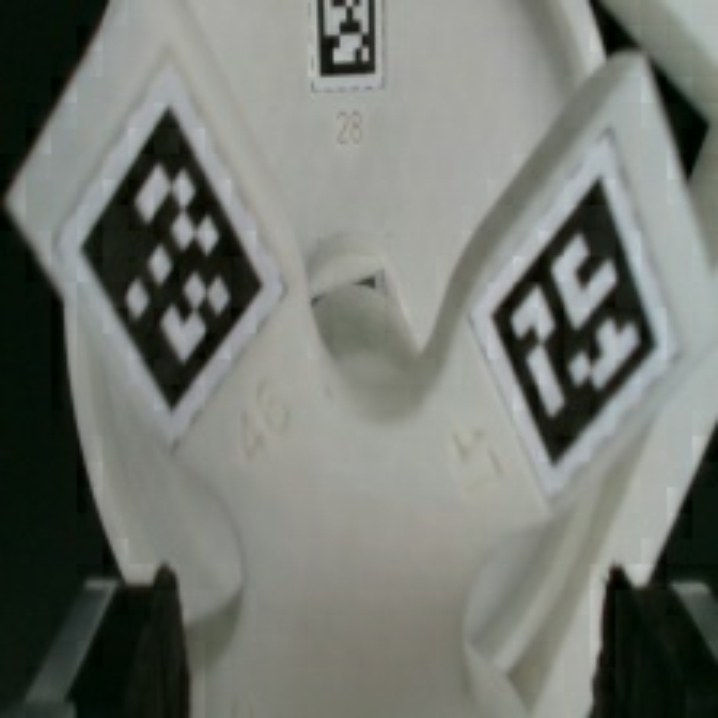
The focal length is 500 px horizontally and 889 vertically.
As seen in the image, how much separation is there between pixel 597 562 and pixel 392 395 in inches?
5.44

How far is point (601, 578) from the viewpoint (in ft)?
0.629

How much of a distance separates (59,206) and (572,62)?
0.162 m

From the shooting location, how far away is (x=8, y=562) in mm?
207

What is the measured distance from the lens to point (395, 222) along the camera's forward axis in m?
0.190

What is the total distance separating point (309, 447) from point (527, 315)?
0.124ft

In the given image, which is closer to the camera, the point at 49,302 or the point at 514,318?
the point at 514,318

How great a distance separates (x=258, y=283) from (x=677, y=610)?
6.6 centimetres

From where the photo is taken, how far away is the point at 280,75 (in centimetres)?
18.1

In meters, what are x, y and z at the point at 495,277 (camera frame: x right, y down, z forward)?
(0.021, -0.007, 0.080)

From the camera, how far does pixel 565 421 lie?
85mm

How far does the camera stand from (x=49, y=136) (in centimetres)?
7.3

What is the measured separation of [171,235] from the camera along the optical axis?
0.077m

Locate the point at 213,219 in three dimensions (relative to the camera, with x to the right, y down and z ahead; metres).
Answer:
(-0.023, -0.011, 0.076)

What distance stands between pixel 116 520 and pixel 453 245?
0.140 metres

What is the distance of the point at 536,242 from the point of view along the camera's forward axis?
0.079m

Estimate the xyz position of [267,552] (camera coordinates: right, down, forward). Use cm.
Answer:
(-1.7, 2.0, 8.9)

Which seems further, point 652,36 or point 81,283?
point 652,36

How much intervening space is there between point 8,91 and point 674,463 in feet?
0.819

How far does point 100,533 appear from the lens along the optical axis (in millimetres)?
207

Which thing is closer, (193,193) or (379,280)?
(193,193)
